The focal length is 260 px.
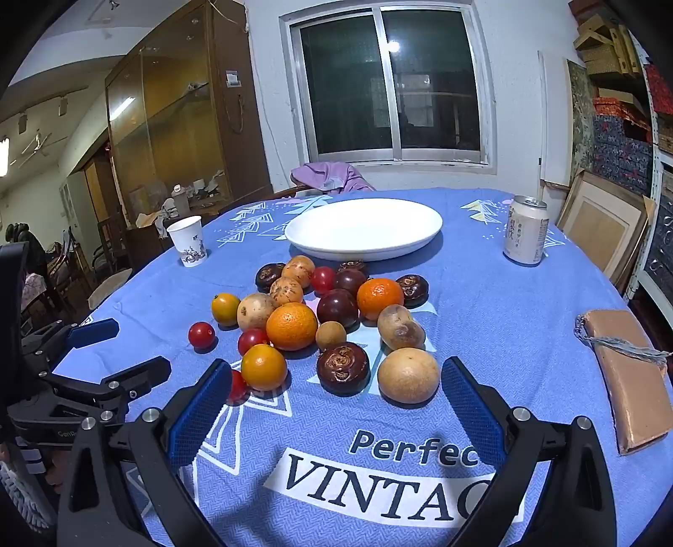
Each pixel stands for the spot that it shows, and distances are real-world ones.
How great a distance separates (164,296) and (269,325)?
26.1 cm

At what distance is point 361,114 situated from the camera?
1334 mm

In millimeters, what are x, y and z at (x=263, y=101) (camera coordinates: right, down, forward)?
(-464, -1156, 1265)

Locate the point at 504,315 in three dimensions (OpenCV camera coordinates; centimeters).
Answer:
(17.5, 3.0, 23.3)

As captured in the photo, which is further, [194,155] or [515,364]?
[194,155]

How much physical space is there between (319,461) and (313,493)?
0.03 meters

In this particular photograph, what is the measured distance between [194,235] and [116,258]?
1811 millimetres

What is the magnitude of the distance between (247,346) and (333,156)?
5.218 ft

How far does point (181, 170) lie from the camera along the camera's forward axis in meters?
1.27

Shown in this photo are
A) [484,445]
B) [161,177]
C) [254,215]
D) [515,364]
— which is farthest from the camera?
[161,177]

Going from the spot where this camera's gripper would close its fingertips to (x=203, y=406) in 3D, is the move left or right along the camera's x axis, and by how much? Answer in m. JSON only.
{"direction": "left", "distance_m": 0.049}

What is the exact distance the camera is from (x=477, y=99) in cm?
104.8

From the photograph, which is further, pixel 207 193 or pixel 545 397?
pixel 207 193

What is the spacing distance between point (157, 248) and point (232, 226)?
1170 mm

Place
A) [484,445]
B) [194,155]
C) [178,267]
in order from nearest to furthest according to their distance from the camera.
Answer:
[484,445] < [178,267] < [194,155]

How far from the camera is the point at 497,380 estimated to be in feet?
0.56

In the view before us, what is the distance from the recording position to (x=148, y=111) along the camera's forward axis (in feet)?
3.37

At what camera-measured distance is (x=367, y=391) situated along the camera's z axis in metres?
0.19

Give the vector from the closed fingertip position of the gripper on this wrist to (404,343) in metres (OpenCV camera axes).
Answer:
(0.050, 0.008, 0.066)

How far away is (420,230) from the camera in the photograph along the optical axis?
40.8cm

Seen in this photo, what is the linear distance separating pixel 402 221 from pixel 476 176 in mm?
1133

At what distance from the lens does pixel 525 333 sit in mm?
206

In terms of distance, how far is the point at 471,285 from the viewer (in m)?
0.29

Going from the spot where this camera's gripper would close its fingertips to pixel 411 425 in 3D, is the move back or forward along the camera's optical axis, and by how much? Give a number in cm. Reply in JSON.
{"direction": "forward", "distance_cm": 2.9}

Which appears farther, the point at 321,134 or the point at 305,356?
the point at 321,134

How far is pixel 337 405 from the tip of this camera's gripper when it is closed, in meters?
0.07

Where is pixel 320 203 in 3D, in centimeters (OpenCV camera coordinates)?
(-4.5, -21.2, 63.9)
